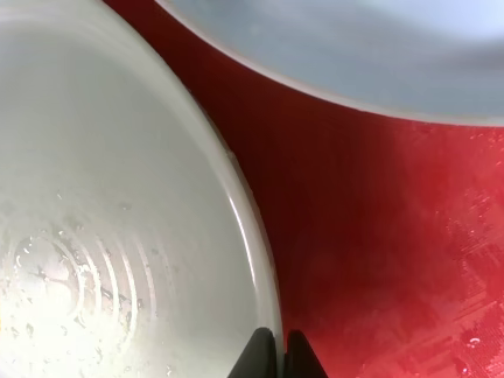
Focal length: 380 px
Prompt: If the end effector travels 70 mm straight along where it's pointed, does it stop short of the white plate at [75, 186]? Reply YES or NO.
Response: NO

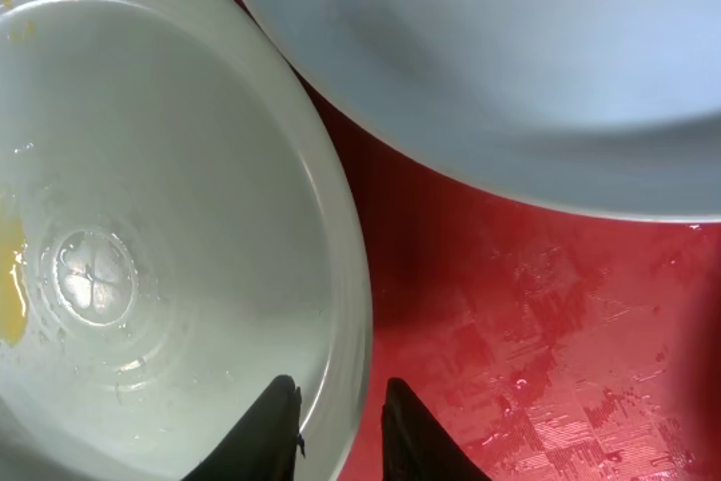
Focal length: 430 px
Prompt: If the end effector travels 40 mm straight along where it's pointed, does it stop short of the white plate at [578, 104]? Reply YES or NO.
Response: NO

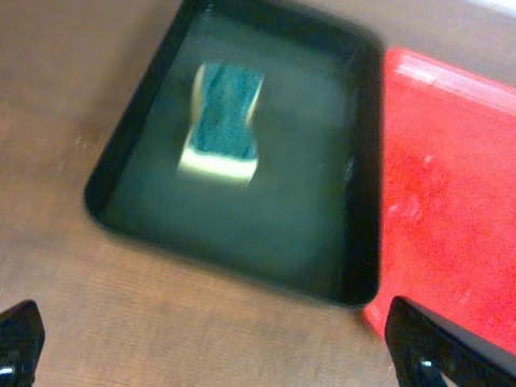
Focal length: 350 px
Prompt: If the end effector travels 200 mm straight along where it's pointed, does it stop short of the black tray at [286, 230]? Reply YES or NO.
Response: NO

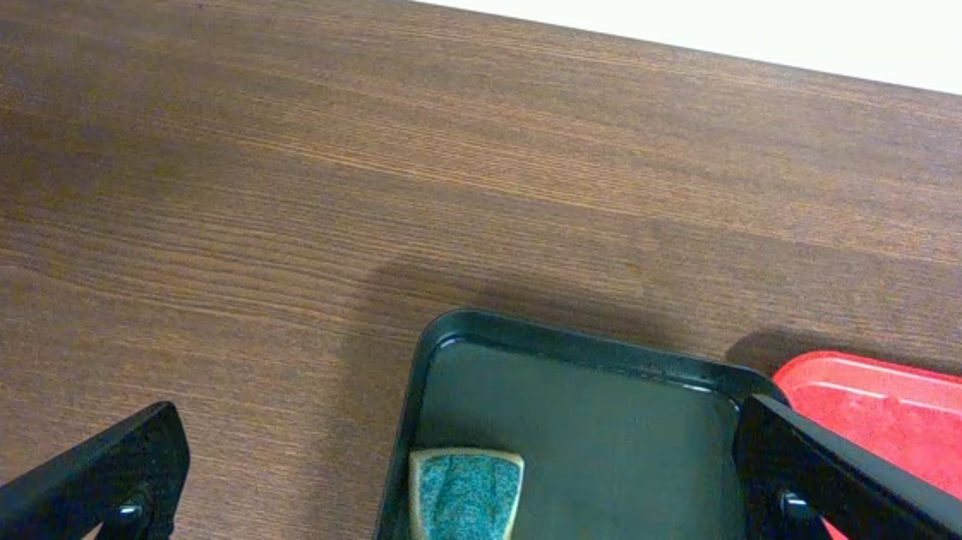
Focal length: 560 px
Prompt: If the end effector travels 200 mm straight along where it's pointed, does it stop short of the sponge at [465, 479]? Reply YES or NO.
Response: NO

